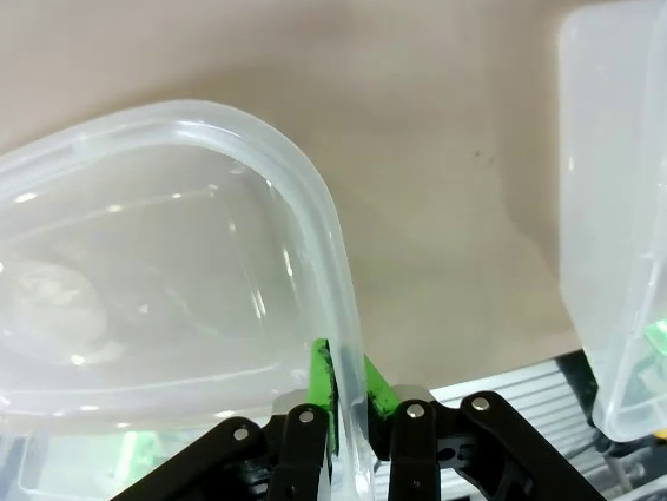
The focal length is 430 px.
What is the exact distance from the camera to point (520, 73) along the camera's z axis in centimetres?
16.4

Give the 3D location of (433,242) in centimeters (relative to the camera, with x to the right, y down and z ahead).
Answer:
(4.9, -0.4, 20.5)

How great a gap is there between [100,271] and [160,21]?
0.12 meters

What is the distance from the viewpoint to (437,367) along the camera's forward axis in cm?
25.1

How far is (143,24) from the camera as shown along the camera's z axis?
145 mm

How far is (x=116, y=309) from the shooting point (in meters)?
0.20

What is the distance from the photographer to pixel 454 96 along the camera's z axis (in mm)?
169

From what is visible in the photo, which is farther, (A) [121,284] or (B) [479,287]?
(B) [479,287]

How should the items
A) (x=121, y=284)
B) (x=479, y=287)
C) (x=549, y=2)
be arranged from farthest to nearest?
(x=479, y=287), (x=121, y=284), (x=549, y=2)

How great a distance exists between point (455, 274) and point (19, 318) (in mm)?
250

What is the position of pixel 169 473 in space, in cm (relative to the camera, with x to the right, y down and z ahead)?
(-3.8, 5.1, 8.3)

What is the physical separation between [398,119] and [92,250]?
157mm

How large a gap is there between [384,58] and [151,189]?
112 millimetres

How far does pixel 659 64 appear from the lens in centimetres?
15.6

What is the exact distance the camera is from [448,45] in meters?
0.16

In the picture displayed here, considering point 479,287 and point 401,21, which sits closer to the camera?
point 401,21

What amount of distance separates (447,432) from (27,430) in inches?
11.84

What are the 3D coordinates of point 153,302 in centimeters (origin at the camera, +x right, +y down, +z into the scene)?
(-8.8, 2.5, 19.6)

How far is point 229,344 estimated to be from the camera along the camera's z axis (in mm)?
209

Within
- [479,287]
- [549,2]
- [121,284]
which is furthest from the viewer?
[479,287]

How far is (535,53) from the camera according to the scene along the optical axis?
0.16m

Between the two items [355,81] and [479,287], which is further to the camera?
[479,287]

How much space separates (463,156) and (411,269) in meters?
0.06
